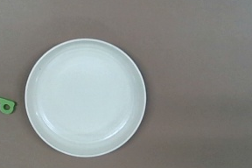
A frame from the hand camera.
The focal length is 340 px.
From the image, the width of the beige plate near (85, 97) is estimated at 7.9 inches.
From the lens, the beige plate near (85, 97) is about 22.7 inches away.
